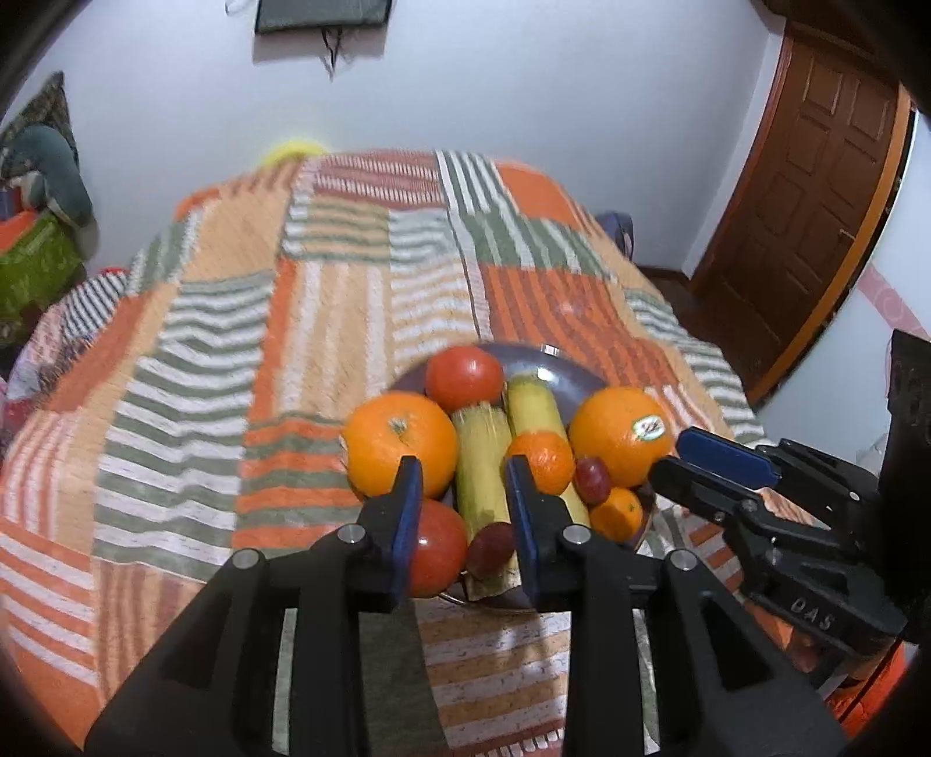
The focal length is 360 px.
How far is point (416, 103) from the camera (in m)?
0.906
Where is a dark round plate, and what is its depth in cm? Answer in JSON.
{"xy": [570, 382], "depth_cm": 26.0}
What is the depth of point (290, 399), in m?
0.225
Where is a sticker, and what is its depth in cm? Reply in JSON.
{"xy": [651, 427], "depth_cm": 18.4}
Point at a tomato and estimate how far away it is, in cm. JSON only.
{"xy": [464, 377], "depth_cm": 21.6}
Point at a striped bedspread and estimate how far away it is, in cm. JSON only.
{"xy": [192, 390], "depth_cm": 22.5}
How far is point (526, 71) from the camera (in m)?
0.885
